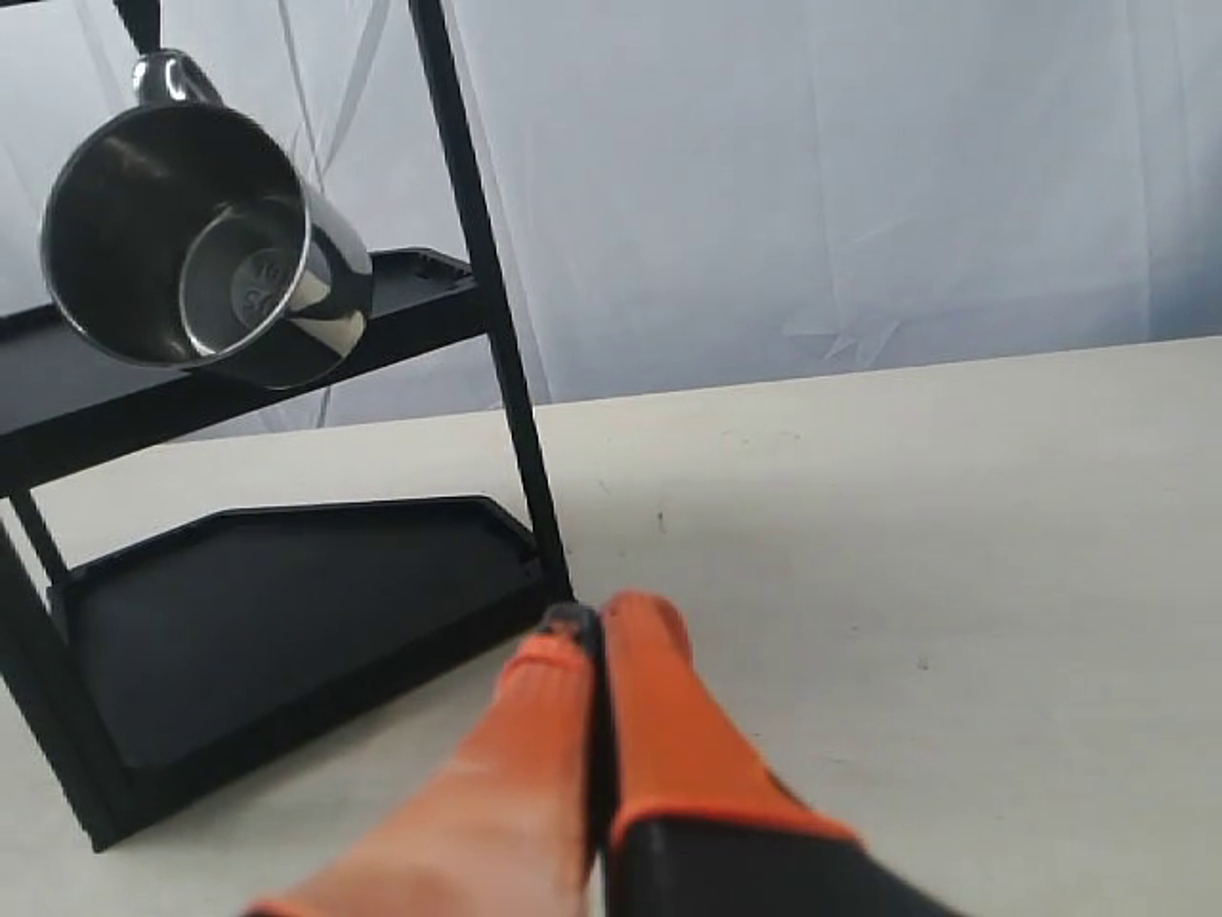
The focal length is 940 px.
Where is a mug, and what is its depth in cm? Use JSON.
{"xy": [193, 256], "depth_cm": 36.0}
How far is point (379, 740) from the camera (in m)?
0.42
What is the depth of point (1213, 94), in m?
0.64
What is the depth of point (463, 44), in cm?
70.6
